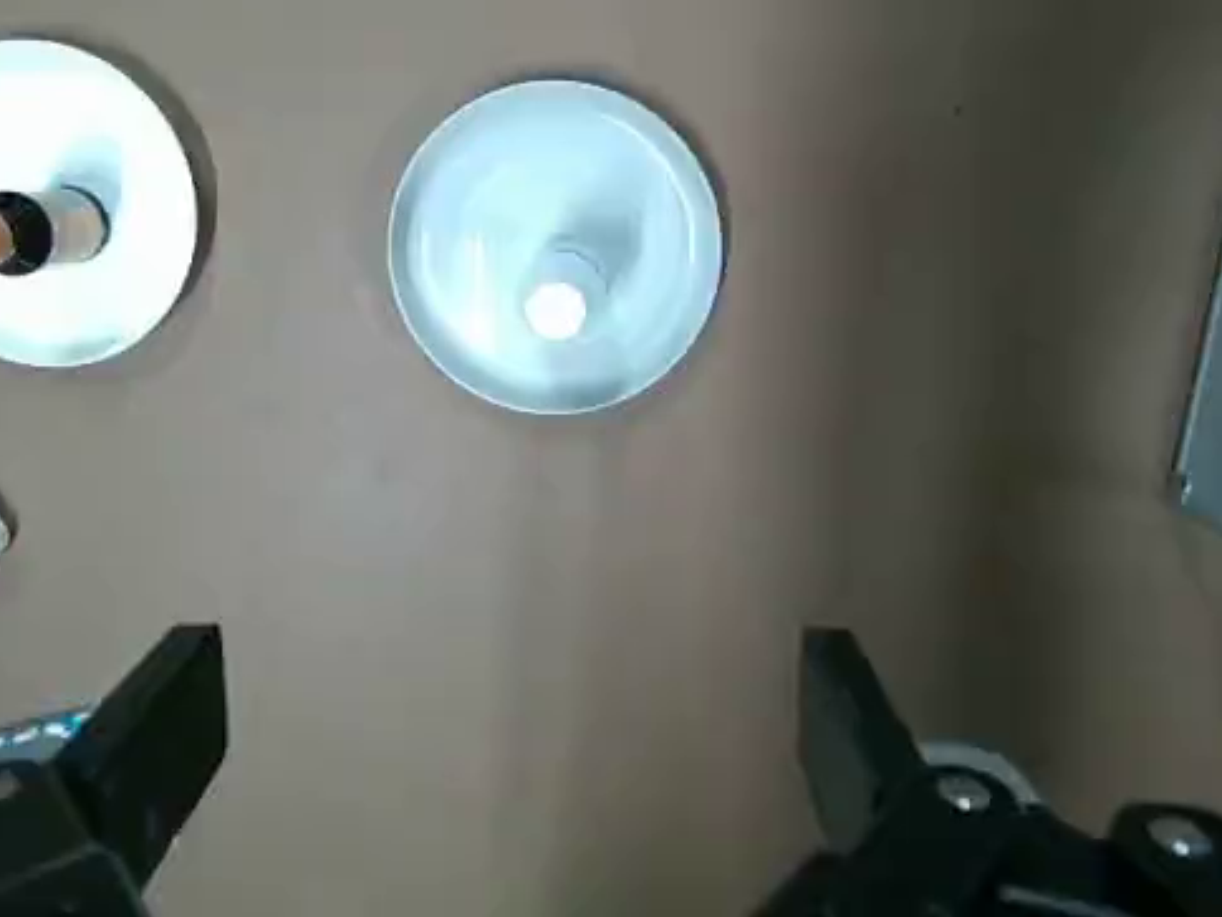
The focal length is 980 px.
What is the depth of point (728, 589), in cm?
59.1
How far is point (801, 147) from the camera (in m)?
0.54
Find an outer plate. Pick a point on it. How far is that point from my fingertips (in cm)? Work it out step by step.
Where the fingertips would meet: at (518, 645), depth: about 15.6 cm
Outer plate: at (13, 112), depth: about 55.1 cm
Forward = object depth - fingertip depth = 55.1 - 15.6 = 39.5 cm
Right of the fingertips: about -30.7 cm
Down from the fingertips: about -17.2 cm
Total distance = sqrt(forward^2 + right^2 + down^2) = sqrt(39.5^2 + (-30.7)^2 + (-17.2)^2) = 52.9 cm
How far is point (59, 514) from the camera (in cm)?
60.3
